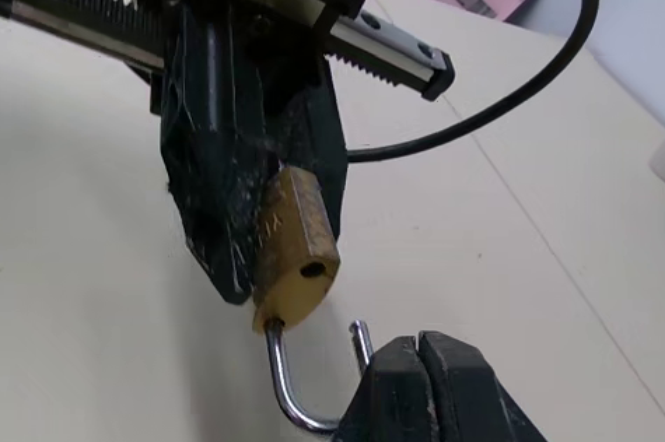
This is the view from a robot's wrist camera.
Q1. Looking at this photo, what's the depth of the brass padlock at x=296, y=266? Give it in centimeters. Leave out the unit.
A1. 9.6

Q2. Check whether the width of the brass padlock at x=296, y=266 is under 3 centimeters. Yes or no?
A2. yes

